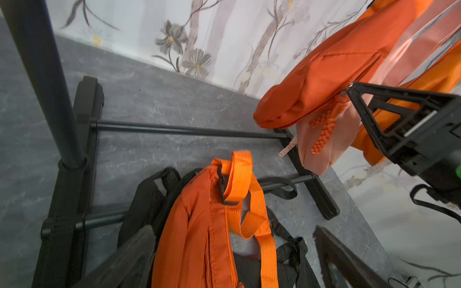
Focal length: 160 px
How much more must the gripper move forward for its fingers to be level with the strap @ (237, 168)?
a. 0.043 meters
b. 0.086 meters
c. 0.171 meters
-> c
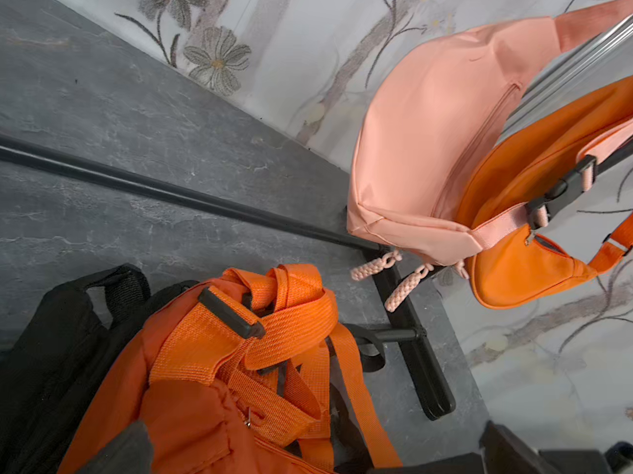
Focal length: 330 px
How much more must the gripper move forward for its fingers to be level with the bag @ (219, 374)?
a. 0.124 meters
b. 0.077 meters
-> b
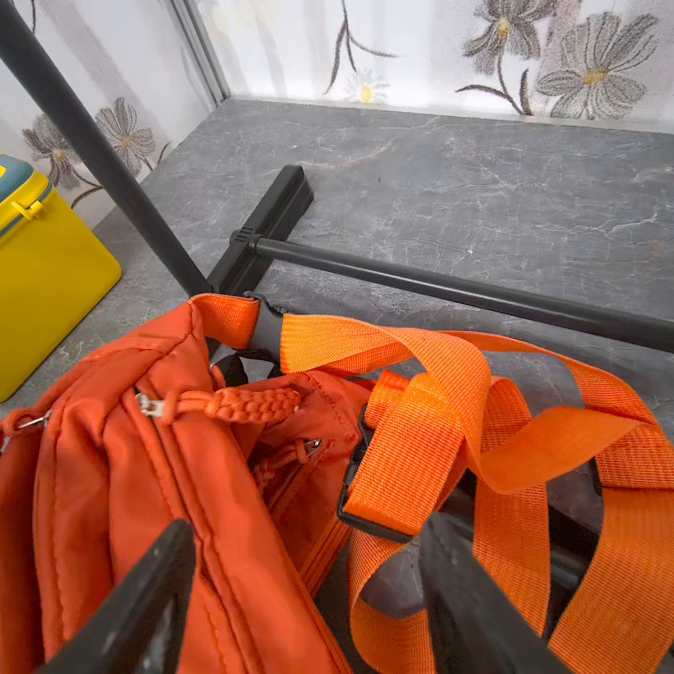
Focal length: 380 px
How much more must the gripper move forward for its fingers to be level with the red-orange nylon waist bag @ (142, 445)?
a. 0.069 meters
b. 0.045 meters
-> a
